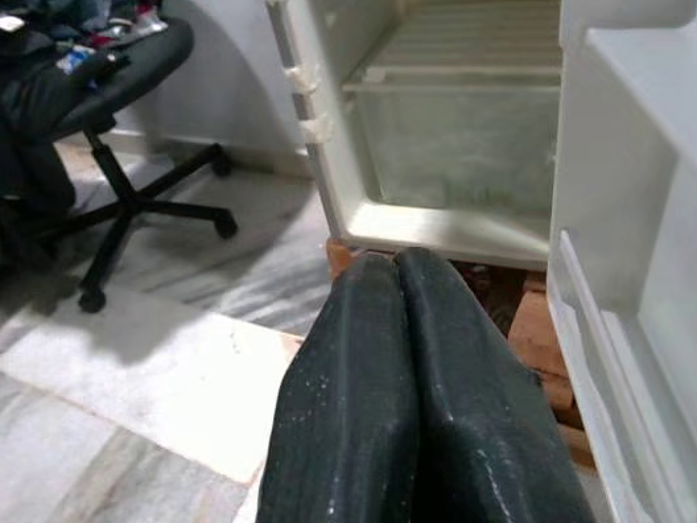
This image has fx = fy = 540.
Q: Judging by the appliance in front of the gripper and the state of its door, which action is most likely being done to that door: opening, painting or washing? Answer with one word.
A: Opening
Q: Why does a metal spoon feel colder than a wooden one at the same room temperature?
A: Metal conducts heat away from your hand faster than wood does.
Q: the depth at the black office chair at 147,69? A rough figure will do. Use a full sentence.
A: The camera is separated from the black office chair at 147,69 by 42 inches.
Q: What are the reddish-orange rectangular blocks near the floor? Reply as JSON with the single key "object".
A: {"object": "bricks"}
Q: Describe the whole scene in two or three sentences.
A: A black two-fingered gripper points toward an open white fridge with a clear drawer at the bottom, and there are reddish bricks underneath it. To the left, a black swivel chair with clothes and other items piled on it stands on a pale marble-like tiled floor. A plain light-coloured wall is behind them.
Q: How far away does pixel 285,262 sit from the point where this was shot? A rough figure will do. Use a full sentence.
A: In this image, the depth of pixel 285,262 is roughly 49 inches.
